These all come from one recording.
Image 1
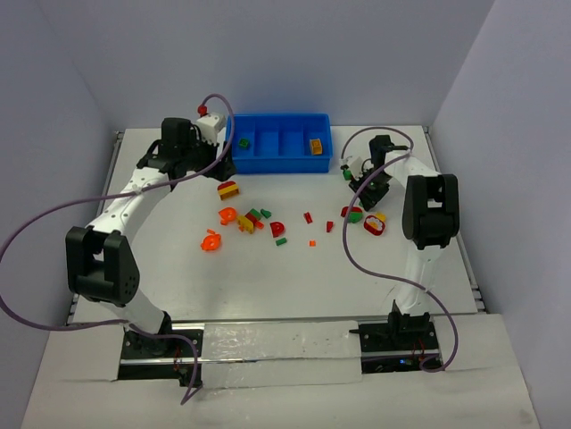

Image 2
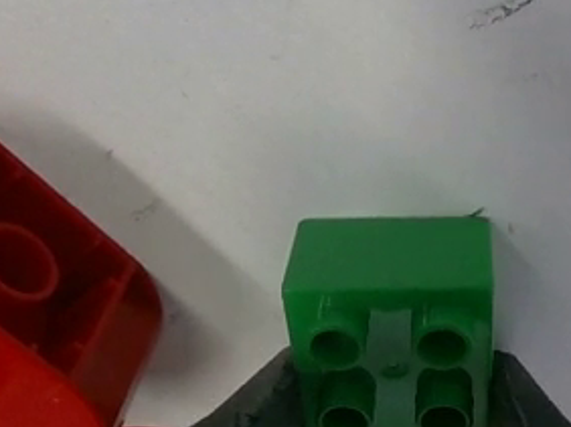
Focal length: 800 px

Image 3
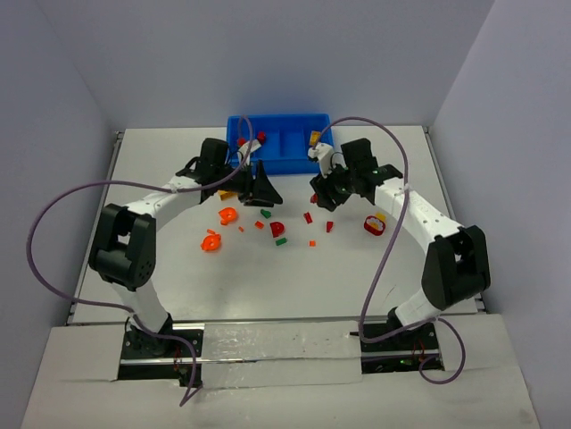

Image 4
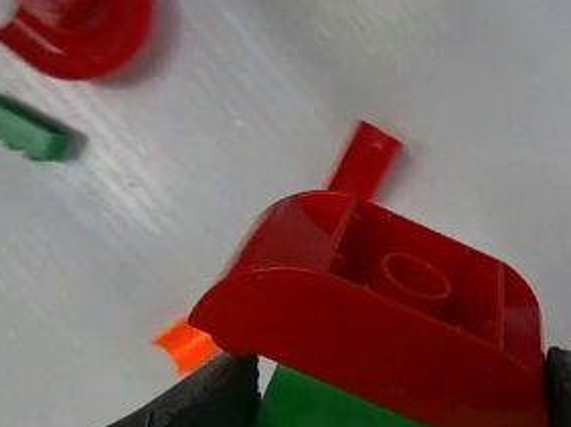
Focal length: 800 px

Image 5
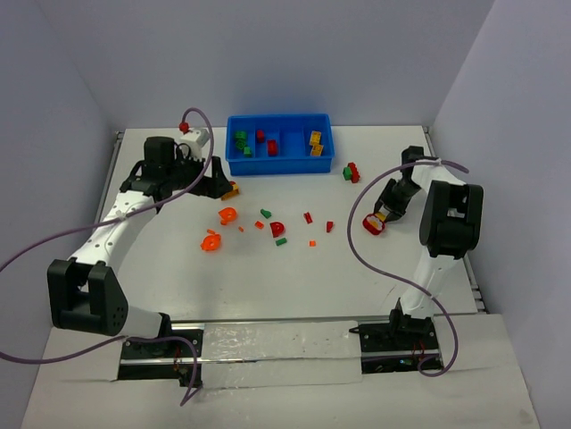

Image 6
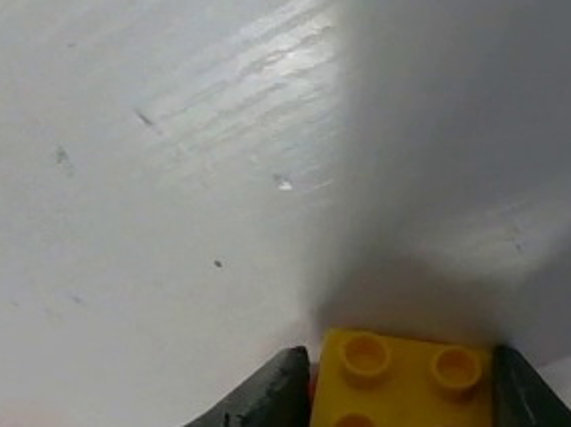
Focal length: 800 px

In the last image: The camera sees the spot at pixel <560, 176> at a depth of 10.7 cm.
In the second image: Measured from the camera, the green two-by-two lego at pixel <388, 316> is 12.1 cm away.
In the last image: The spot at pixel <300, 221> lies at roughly 13.0 cm from the camera.
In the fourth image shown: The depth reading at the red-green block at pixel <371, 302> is 12.2 cm.
